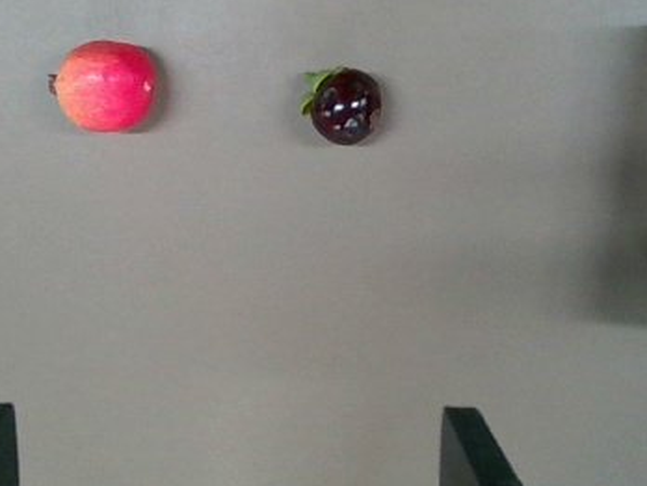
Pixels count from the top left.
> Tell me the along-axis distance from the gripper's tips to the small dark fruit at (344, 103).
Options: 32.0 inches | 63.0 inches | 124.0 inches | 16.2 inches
16.2 inches
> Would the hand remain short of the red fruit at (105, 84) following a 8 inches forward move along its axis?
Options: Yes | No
Yes
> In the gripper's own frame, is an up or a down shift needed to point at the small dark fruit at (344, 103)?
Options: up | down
up
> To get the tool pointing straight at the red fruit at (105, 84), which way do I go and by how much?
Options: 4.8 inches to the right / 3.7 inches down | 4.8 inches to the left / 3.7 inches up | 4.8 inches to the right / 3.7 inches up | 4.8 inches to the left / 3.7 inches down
4.8 inches to the left / 3.7 inches up
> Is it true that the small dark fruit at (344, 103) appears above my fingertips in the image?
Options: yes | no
yes
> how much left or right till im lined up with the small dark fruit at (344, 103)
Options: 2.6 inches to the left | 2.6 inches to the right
2.6 inches to the right
